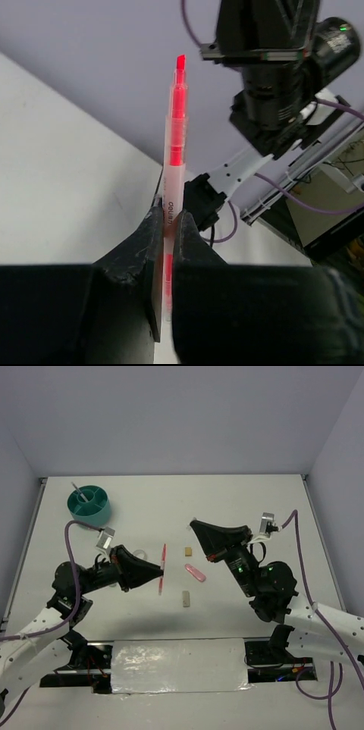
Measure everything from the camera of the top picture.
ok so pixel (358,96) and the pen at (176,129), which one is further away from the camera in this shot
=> Pixel (358,96).
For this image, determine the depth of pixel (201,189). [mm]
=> 523 mm.
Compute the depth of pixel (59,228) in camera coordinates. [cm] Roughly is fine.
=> 46 cm.
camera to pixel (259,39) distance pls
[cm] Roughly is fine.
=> 20 cm.
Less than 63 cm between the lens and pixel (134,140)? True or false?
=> False.
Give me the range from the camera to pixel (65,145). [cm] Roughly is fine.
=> 61 cm.
